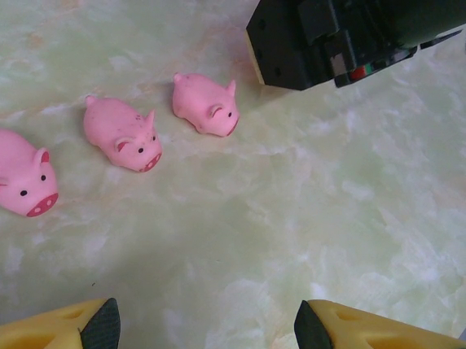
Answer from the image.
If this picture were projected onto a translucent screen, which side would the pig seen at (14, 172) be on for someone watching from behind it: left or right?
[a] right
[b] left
a
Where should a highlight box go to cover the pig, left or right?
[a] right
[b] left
b
